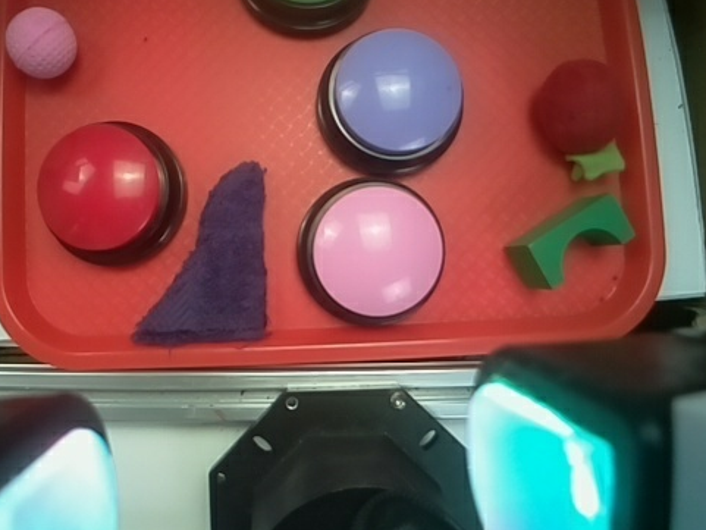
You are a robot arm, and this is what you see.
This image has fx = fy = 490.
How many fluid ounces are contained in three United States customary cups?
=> Three United States customary cups contain 24 United States fluid ounces.
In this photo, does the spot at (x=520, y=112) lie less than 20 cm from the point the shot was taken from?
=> No
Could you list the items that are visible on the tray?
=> The tray holds red, blue, pink and partly visible green domed buttons, a dark purple cloth, a pink ball, a dark red ball, a green arch-shaped block and a small yellowish-green object.
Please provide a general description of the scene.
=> The photograph shows a tray holding several round domed buttons, a dark piece of cloth and a few small objects, including balls and an arch-shaped block. Parts of a robotic device or gripper, including glossy, brightly lit surfaces, appear along the lower edge.
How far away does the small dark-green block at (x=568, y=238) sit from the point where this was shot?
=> Around 28.4 cm
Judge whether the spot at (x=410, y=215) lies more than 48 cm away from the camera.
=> No
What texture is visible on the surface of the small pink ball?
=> The surface of the small pink ball is dimpled, similar to that of a golf ball.
